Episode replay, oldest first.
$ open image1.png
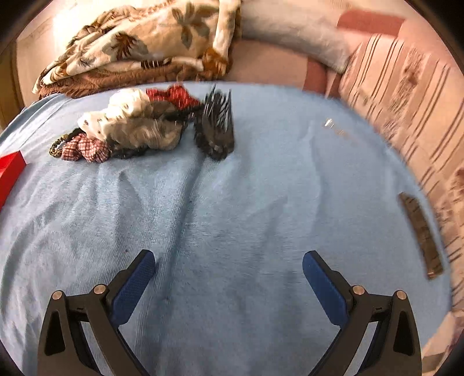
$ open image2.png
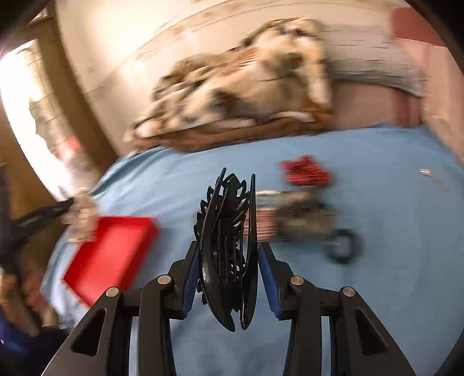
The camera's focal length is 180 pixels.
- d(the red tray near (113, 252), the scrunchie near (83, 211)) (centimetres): 18.5
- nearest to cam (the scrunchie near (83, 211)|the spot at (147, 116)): scrunchie near (83, 211)
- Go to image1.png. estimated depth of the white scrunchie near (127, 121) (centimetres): 15.4
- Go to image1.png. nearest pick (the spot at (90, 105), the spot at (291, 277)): spot at (291, 277)
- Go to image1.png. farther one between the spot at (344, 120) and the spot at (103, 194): spot at (344, 120)
